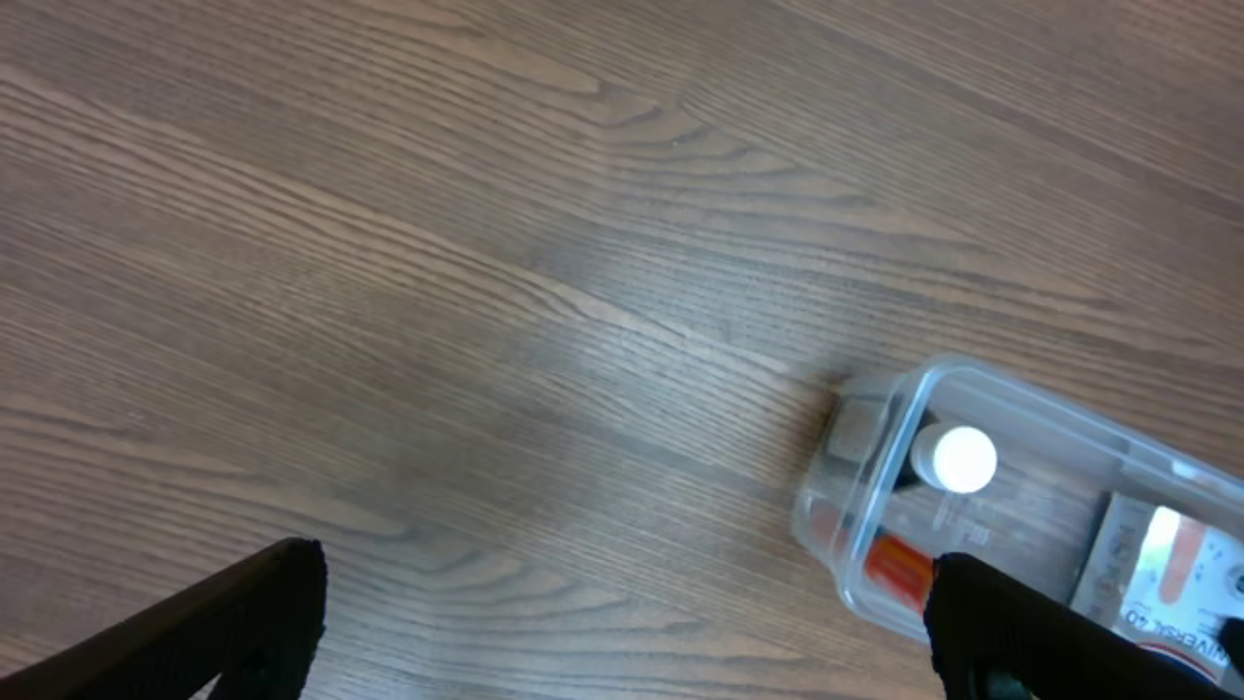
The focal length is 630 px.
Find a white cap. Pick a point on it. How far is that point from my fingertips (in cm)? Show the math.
Where the fingertips would meet: pixel (618, 575), depth ≈ 9.5 cm
White cap: pixel (953, 448), depth ≈ 27.7 cm
Ahead = object depth - fingertip depth = 27.7 - 9.5 = 18.2 cm
Right of the fingertips ≈ 14.6 cm
Down from the fingertips ≈ 0.9 cm
Distance = √(ahead² + right² + down²) = √(18.2² + 14.6² + 0.9²) = 23.3 cm
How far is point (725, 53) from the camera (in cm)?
38.4
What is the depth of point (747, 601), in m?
0.382
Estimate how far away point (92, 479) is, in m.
0.338
